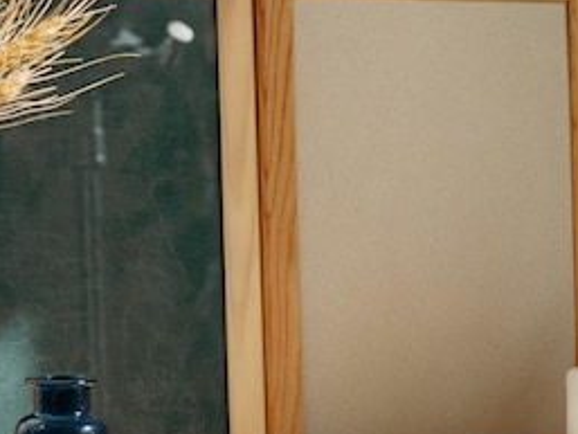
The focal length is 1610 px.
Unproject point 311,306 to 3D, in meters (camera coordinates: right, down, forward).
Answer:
(0.02, 0.08, 1.39)

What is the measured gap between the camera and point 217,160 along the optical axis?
1372 millimetres

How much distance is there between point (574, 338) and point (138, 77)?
0.46 metres

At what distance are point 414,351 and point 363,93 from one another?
23 centimetres

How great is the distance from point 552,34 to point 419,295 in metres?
0.27

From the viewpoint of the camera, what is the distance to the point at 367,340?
140 cm

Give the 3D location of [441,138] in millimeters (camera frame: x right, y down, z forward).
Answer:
(135, -70, 1429)

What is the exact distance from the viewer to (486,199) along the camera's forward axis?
1.44m

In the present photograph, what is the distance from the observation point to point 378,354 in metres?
1.40

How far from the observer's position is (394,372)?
141 centimetres

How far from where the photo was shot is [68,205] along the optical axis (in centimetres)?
133

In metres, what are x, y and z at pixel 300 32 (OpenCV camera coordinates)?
(0.01, -0.16, 1.39)

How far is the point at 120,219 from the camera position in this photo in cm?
134

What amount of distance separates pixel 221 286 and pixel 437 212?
206 mm

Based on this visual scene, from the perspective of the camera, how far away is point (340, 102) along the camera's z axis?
1.40 m

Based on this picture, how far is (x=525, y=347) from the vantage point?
1.45 m

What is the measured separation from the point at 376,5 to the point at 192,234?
0.85 ft

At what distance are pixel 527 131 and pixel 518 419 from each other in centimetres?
26
